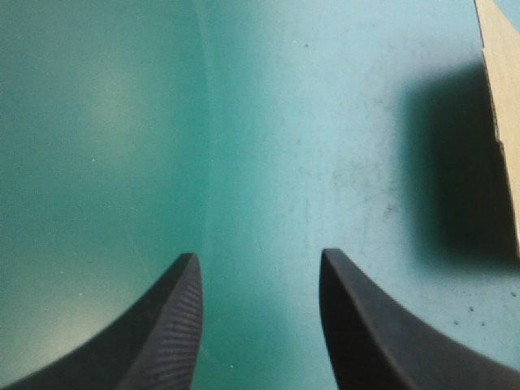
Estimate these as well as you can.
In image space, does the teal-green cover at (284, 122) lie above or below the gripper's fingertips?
above

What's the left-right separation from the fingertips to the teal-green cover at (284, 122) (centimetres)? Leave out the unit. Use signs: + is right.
+2.2

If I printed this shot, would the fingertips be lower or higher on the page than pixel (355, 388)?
higher

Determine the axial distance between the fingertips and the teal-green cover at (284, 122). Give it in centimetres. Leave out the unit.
19.9

